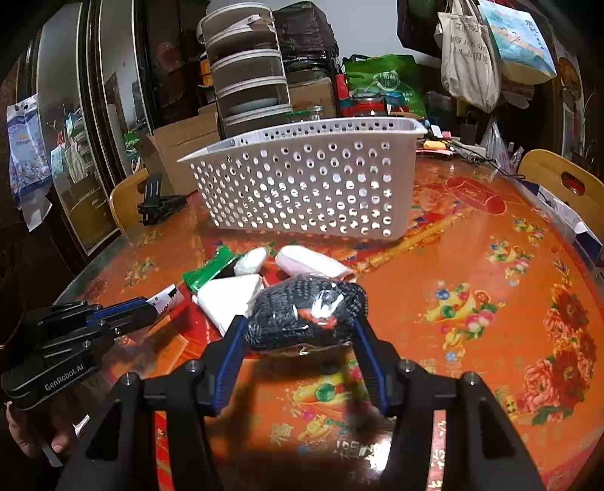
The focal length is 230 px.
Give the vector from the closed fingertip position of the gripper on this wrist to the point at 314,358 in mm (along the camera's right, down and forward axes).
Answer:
(10, 35, 26)

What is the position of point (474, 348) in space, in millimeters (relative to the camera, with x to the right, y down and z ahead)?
(131, 66, 127)

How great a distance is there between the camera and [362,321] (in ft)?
0.349

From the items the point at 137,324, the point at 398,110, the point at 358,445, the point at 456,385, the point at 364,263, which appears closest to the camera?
the point at 456,385

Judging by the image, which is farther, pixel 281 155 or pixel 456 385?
pixel 281 155

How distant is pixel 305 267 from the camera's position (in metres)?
0.198

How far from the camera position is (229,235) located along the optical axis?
0.326 m

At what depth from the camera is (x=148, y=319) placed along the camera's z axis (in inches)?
6.06

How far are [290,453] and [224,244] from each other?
0.878 feet

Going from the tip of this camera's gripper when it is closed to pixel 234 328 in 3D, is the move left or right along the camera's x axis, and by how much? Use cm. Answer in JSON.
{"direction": "left", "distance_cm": 3.1}

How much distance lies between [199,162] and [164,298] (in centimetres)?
17.3

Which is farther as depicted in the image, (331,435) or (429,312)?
(429,312)

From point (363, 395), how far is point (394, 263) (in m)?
0.136

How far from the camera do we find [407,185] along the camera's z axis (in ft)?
0.629

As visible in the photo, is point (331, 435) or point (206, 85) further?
point (206, 85)

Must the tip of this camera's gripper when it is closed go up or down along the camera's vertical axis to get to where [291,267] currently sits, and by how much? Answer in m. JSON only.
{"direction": "up", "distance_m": 0.030}

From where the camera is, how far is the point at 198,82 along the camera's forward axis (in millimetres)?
934

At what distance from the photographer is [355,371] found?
14.2cm

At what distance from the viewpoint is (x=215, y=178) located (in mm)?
260

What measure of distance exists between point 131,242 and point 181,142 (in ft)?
0.915

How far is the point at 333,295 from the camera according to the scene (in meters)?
0.117

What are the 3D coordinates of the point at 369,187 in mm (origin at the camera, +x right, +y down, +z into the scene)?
(64, -66, 198)

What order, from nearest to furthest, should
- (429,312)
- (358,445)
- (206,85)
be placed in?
(358,445), (429,312), (206,85)

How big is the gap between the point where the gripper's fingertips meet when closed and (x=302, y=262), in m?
0.081

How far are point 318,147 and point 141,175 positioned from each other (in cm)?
73.3

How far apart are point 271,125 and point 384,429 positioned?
29.15 inches

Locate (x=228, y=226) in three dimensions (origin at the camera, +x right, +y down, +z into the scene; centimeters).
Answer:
(-9.9, -4.7, 31.2)
